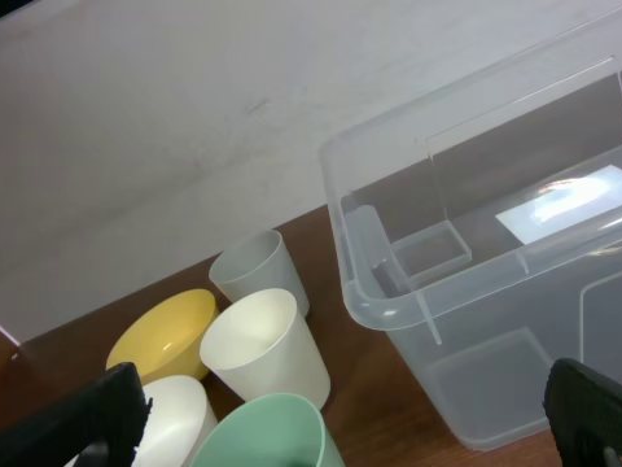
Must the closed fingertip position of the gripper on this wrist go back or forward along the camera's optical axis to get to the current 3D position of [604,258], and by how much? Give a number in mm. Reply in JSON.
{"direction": "forward", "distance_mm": 68}

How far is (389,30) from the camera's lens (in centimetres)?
53.1

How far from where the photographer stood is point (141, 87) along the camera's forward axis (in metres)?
0.56

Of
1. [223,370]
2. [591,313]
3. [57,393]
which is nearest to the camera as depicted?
[591,313]

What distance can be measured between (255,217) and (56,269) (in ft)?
1.01

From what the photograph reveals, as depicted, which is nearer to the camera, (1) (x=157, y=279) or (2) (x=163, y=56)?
(2) (x=163, y=56)

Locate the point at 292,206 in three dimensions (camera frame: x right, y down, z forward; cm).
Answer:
(-2.6, -3.9, 63.2)

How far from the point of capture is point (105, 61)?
0.54m

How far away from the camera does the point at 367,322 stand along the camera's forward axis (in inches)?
6.55

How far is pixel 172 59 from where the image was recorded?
542 mm

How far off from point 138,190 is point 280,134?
0.22m

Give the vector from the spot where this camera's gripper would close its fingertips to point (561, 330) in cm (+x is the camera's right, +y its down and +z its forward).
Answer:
(10.8, 1.1, 8.9)

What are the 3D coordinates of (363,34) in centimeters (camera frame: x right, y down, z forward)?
(6.8, -25.4, 53.3)

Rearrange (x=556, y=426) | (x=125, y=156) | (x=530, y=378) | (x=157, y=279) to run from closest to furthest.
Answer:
(x=556, y=426), (x=530, y=378), (x=125, y=156), (x=157, y=279)

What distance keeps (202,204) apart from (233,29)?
23.9 cm

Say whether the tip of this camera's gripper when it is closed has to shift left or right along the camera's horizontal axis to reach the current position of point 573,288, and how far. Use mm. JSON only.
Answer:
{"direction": "right", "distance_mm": 105}

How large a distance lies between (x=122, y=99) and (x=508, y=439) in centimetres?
56.5

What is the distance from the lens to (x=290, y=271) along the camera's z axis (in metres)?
0.39

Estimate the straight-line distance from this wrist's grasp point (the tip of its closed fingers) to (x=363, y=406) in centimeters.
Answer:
22.1

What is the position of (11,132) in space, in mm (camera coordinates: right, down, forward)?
(-385, -130, 577)

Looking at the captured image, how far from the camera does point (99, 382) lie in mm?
86

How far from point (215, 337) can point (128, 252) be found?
15.58 inches

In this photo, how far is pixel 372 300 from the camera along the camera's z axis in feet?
0.56

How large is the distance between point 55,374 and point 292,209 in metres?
0.38

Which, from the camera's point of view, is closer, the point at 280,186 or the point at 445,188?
the point at 445,188

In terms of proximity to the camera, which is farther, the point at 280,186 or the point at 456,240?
the point at 280,186

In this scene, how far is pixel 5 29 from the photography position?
1.729ft
